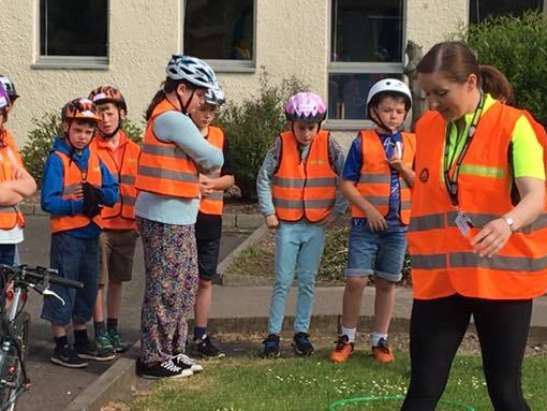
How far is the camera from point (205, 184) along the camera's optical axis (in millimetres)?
9454

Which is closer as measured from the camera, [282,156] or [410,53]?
[282,156]

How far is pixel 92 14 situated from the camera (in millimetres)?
22710

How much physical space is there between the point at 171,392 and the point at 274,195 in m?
1.81

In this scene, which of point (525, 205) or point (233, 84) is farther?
point (233, 84)

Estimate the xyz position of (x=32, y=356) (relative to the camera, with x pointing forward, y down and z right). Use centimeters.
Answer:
(994, 108, -173)

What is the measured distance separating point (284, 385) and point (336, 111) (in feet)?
45.9

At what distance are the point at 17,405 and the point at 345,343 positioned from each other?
2.54 meters

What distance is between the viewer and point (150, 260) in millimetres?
9106

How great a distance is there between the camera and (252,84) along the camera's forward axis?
22.2 metres

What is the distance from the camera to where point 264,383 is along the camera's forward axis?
8.98 m

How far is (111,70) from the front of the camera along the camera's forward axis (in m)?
22.5

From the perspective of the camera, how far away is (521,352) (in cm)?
617

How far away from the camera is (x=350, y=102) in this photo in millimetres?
22582

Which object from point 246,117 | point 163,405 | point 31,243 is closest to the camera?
point 163,405

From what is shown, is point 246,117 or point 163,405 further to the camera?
point 246,117

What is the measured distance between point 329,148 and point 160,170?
5.20 feet

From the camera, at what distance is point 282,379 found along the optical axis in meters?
9.12

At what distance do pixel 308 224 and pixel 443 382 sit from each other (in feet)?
12.9

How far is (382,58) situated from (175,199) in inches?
550

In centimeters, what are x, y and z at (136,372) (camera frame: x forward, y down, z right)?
(939, 113, -92)

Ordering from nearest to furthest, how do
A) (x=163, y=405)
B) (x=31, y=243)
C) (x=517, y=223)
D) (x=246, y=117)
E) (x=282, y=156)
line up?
(x=517, y=223)
(x=163, y=405)
(x=282, y=156)
(x=31, y=243)
(x=246, y=117)

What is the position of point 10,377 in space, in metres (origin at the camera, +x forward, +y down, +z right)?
(6.84, 0.85, -1.30)
